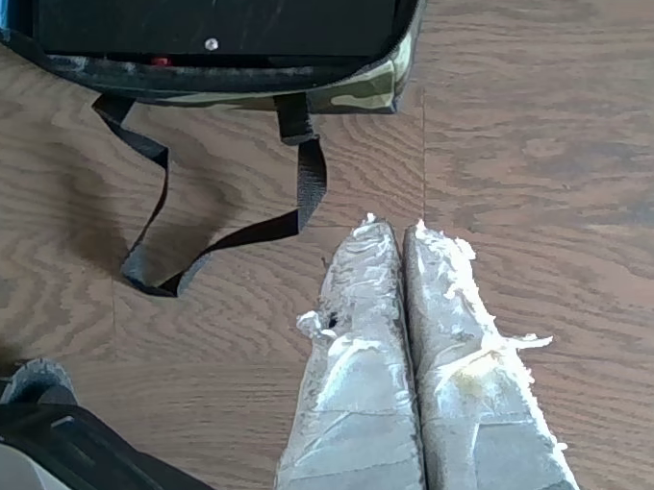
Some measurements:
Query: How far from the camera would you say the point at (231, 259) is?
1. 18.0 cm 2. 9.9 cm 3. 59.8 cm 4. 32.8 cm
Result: 3
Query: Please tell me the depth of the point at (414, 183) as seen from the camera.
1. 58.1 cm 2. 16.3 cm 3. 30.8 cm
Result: 1
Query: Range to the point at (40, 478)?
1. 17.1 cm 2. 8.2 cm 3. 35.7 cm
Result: 3
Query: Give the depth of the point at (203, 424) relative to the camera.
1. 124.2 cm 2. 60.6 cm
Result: 2
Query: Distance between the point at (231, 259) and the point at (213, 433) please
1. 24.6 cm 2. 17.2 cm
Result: 2
